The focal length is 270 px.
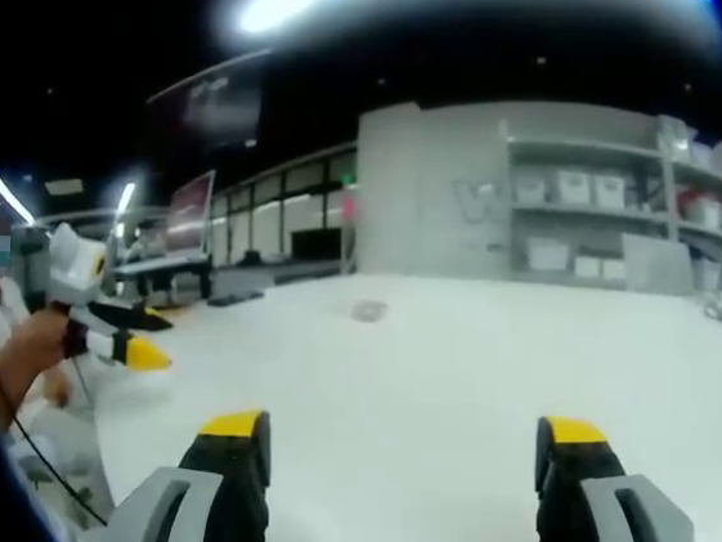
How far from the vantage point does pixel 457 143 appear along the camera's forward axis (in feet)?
8.444

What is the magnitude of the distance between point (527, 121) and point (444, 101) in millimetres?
942

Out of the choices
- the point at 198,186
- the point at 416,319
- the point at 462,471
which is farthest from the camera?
the point at 198,186

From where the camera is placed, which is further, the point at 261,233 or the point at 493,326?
the point at 261,233

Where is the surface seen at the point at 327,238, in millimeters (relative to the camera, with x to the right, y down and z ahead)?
(-462, -442, 3727)

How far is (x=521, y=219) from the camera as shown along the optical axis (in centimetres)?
224.5

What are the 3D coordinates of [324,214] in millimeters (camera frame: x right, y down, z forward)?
(-559, -865, 4105)

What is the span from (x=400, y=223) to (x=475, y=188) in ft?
2.858

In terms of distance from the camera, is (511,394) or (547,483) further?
(511,394)

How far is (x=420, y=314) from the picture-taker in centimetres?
52.6

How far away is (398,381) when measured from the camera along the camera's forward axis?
0.253 meters

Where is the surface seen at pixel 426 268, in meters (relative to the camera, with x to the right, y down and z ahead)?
(0.690, -0.030, 2.829)

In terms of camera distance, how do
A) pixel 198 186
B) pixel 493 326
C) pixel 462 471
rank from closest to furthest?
pixel 462 471
pixel 493 326
pixel 198 186

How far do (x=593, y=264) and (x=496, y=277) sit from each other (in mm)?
1014

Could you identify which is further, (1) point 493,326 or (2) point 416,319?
(2) point 416,319

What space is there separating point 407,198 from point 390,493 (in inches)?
113.09

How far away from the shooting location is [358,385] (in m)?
0.250

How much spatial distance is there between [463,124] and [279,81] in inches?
80.31

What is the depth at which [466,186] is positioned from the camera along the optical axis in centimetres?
258.6

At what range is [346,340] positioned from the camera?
1.264 ft

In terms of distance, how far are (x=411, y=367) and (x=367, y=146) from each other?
308.8 centimetres

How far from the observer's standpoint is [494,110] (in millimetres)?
2314

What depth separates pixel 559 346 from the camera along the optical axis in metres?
0.296
